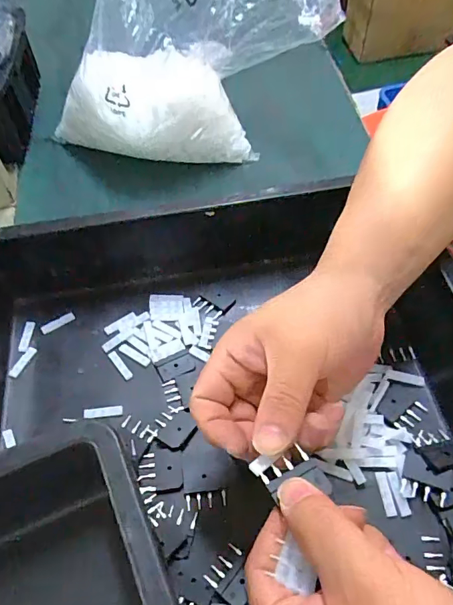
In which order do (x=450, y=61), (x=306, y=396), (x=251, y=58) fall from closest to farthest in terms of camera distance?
(x=306, y=396) → (x=450, y=61) → (x=251, y=58)

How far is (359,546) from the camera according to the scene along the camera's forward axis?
0.567 ft

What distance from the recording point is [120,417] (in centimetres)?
33.5

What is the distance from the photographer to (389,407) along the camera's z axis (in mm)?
328

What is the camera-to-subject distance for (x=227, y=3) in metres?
0.424

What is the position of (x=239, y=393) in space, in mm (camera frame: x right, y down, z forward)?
(7, 57, 257)

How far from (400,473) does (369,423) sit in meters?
0.039

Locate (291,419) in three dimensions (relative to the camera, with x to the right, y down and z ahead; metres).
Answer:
(0.033, 0.062, 0.218)

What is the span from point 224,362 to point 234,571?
0.136m

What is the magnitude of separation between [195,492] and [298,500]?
12.3 cm

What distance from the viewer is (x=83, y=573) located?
0.221 meters

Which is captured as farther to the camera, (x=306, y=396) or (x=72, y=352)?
(x=72, y=352)

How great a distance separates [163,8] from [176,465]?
38.4 centimetres

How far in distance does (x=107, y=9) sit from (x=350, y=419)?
44.1 centimetres

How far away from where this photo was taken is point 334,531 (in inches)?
7.06

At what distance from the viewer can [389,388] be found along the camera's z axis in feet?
1.100

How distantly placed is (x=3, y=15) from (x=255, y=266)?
40.9 cm

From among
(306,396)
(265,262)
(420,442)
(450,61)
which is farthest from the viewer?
(265,262)

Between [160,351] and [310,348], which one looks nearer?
[310,348]

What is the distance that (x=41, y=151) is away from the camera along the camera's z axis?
0.567m

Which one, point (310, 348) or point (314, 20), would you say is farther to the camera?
point (314, 20)

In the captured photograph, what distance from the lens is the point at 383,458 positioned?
30.4 centimetres

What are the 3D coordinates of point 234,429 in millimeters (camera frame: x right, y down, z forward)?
(4, 72, 234)
